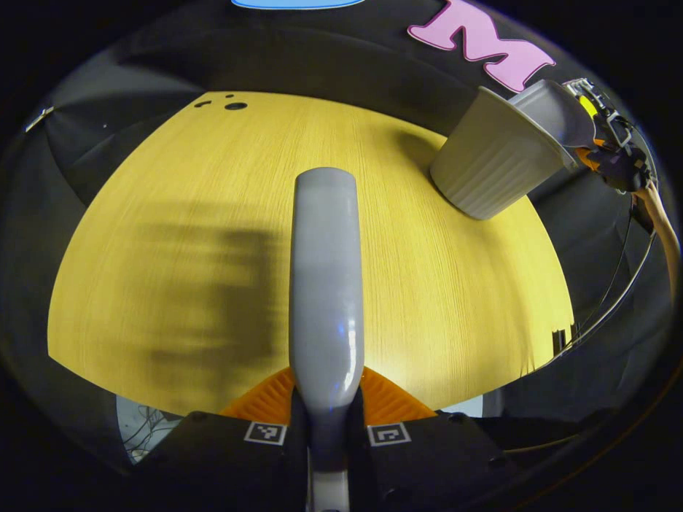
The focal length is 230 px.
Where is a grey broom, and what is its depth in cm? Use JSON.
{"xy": [326, 285], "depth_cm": 11.1}
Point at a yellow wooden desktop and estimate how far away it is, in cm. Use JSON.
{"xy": [156, 214], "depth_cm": 23.1}
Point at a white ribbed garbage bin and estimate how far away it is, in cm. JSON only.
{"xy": [490, 165], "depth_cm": 26.3}
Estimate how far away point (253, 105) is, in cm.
39.2
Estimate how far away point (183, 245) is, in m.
0.224
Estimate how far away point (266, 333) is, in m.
0.211
